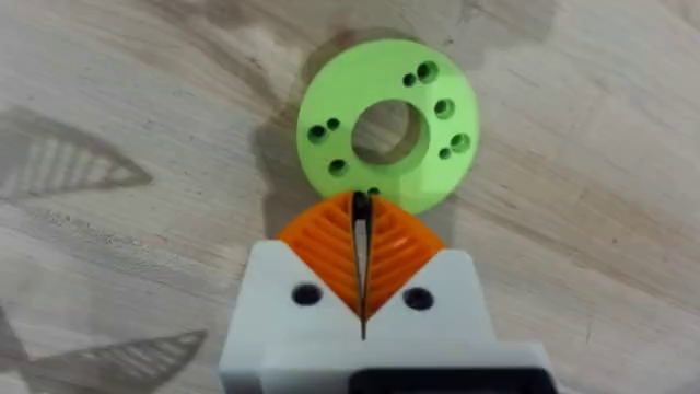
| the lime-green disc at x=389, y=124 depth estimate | 20.6 cm. |
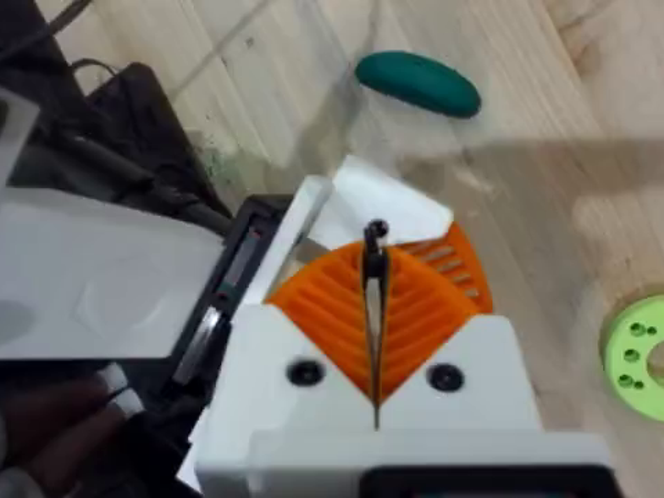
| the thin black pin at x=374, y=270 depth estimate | 17.5 cm. |
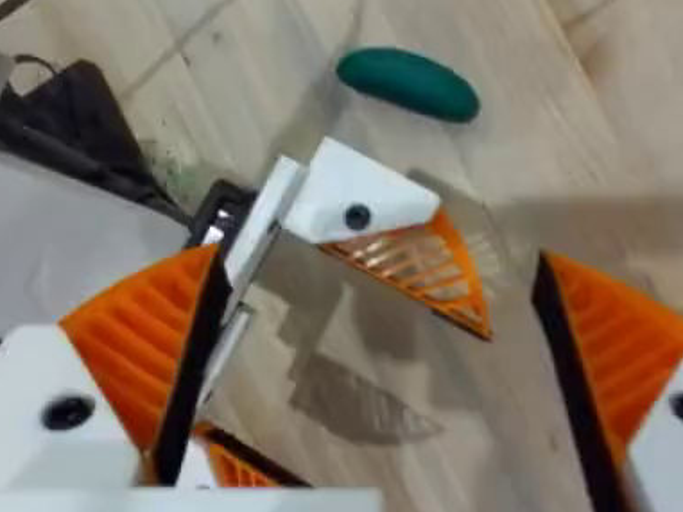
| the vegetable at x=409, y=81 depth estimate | 38.5 cm. |
